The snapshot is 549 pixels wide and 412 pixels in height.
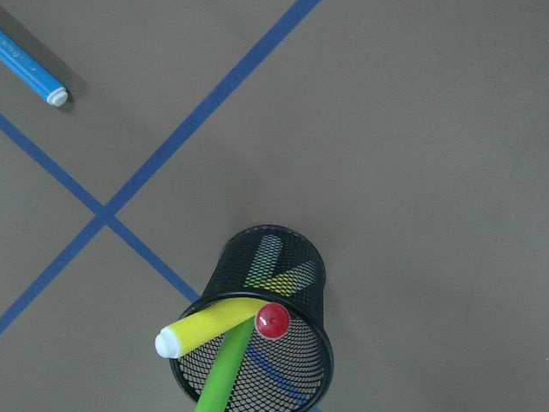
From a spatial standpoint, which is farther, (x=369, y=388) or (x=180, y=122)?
(x=369, y=388)

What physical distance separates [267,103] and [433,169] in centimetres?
11.7

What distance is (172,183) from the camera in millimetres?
291

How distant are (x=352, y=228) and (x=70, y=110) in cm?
21.4

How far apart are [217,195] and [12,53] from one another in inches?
6.37

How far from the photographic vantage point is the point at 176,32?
0.26 metres

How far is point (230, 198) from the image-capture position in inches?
11.40

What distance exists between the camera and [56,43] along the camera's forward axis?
10.53 inches

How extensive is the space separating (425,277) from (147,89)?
23.5 cm

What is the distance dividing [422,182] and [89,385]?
1.095 feet

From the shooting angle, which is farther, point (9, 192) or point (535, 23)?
point (9, 192)

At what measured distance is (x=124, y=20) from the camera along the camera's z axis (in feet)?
0.85

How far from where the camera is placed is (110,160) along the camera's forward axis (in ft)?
0.95

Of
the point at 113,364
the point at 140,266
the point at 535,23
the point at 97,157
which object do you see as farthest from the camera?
the point at 113,364

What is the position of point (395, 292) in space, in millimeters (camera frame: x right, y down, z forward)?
(90, 64, 299)

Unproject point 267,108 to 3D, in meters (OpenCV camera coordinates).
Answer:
(-0.005, -0.064, 0.266)

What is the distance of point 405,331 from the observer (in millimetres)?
309

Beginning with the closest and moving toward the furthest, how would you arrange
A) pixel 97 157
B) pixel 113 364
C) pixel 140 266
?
1. pixel 97 157
2. pixel 140 266
3. pixel 113 364

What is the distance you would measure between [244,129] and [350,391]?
22.9 cm

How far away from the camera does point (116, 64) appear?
26.8 centimetres

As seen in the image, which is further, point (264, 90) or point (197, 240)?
point (197, 240)

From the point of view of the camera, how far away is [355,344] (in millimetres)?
318

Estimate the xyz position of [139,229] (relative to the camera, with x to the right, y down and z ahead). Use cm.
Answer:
(-10.3, 1.8, 30.6)
